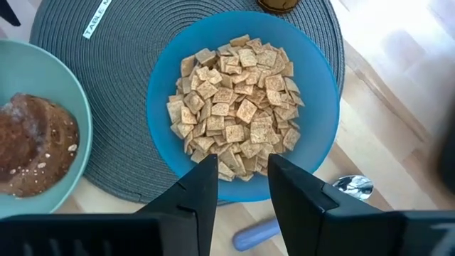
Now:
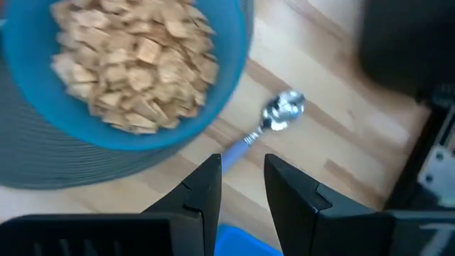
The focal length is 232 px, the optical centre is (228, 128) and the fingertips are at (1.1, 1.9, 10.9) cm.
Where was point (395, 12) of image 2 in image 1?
out of view
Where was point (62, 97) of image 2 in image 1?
[167, 129]
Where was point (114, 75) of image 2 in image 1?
[214, 125]
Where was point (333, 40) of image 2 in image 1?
[412, 137]
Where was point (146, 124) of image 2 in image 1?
[227, 172]
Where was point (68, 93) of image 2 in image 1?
[172, 128]
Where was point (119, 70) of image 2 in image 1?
[218, 122]
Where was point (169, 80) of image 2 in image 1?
[257, 140]
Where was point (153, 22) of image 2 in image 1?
[255, 87]
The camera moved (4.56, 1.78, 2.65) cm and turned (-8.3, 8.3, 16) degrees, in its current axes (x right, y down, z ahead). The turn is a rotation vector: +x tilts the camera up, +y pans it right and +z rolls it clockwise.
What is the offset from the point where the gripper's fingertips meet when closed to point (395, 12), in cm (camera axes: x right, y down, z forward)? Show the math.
In image 1: out of view, so can't triangulate
Depth ≈ 22.3 cm
Right of the camera ≈ 16.3 cm
Down from the camera ≈ -11.3 cm
From the fingertips = (right, down, depth) - fingertips = (16.3, -11.3, 22.3) - (1.1, 1.9, 10.9) = (15.2, -13.2, 11.4) cm
Between the fingers? no
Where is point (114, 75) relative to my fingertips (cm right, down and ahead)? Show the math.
In image 1: (214, 125)
Lens distortion: small
With the camera's turn undone = (214, 125) rotated by (8.3, -8.3, -16) degrees = (175, 100)
Disparity in x = 175 - 114 = 61 px
Pixels from centre = 175 - 228 = -53 px
Depth = (focal length × move right - pixels from centre × move ahead) / disparity = (232 × 4.56 - (-53) × 2.65) / 61 = (1057.92 - (-140.45)) / 61 = 1198.37 / 61 = 19.6 cm
Right of the camera = (x - centre x) × depth / focal length = (114 - 228) × 19.6 / 232 = -9.6 cm
Down from the camera = (y - centre y) × depth / focal length = (75 - 128) × 19.6 / 232 = -4.5 cm
From the fingertips = (right, down, depth) - fingertips = (-9.6, -4.5, 19.6) - (1.1, 1.9, 10.9) = (-10.7, -6.4, 8.7) cm
Between the fingers? no
